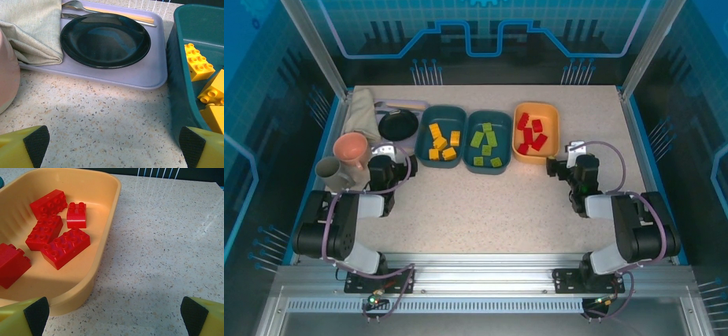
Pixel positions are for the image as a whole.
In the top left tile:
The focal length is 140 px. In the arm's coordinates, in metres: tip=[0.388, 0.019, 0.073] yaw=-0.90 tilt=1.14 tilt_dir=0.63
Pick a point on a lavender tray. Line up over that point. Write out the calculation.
Lavender tray: pixel (140, 75)
Spot straight below the gripper: (108, 153)
Offset right in the image: about 0.043 m
Offset up in the image: about 0.106 m
Image right, in the arm's axes = (cos(yaw), sin(yaw)) = (cos(-0.90), sin(-0.90)) = (0.622, -0.783)
Image up, in the arm's axes = (-sin(yaw), cos(yaw)) = (0.783, 0.622)
Move = offset right * image right + offset up * image up = 0.043 * (0.622, -0.783) + 0.106 * (0.783, 0.622) = (0.110, 0.032) m
New position = tip + move = (0.388, 0.019) + (0.110, 0.032) = (0.498, 0.051) m
Distance to move = sqrt(0.110^2 + 0.032^2) = 0.115 m
Lined up before moving (within 0.02 m)? 0.115 >= 0.02, so no
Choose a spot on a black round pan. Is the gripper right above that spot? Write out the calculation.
Black round pan: pixel (105, 40)
Spot straight below the gripper: (108, 153)
Offset right in the image: about -0.013 m
Offset up in the image: about 0.177 m
Image right, in the arm's axes = (cos(yaw), sin(yaw)) = (cos(-0.90), sin(-0.90)) = (0.622, -0.783)
Image up, in the arm's axes = (-sin(yaw), cos(yaw)) = (0.783, 0.622)
Move = offset right * image right + offset up * image up = -0.013 * (0.622, -0.783) + 0.177 * (0.783, 0.622) = (0.131, 0.120) m
New position = tip + move = (0.388, 0.019) + (0.131, 0.120) = (0.519, 0.139) m
Distance to move = sqrt(0.131^2 + 0.120^2) = 0.178 m
Lined up (within 0.02 m)? 0.178 >= 0.02, so no
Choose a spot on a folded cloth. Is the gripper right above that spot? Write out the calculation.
Folded cloth: pixel (33, 29)
Spot straight below the gripper: (108, 153)
Offset right in the image: about -0.136 m
Offset up in the image: about 0.184 m
Image right, in the arm's axes = (cos(yaw), sin(yaw)) = (cos(-0.90), sin(-0.90)) = (0.622, -0.783)
Image up, in the arm's axes = (-sin(yaw), cos(yaw)) = (0.783, 0.622)
Move = offset right * image right + offset up * image up = -0.136 * (0.622, -0.783) + 0.184 * (0.783, 0.622) = (0.059, 0.221) m
New position = tip + move = (0.388, 0.019) + (0.059, 0.221) = (0.447, 0.240) m
Distance to move = sqrt(0.059^2 + 0.221^2) = 0.229 m
Lined up (within 0.02 m)? 0.229 >= 0.02, so no
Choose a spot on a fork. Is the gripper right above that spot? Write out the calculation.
Fork: pixel (75, 5)
Spot straight below the gripper: (108, 153)
Offset right in the image: about -0.085 m
Offset up in the image: about 0.292 m
Image right, in the arm's axes = (cos(yaw), sin(yaw)) = (cos(-0.90), sin(-0.90)) = (0.622, -0.783)
Image up, in the arm's axes = (-sin(yaw), cos(yaw)) = (0.783, 0.622)
Move = offset right * image right + offset up * image up = -0.085 * (0.622, -0.783) + 0.292 * (0.783, 0.622) = (0.176, 0.248) m
New position = tip + move = (0.388, 0.019) + (0.176, 0.248) = (0.564, 0.267) m
Distance to move = sqrt(0.176^2 + 0.248^2) = 0.304 m
Lined up (within 0.02 m)? 0.304 >= 0.02, so no
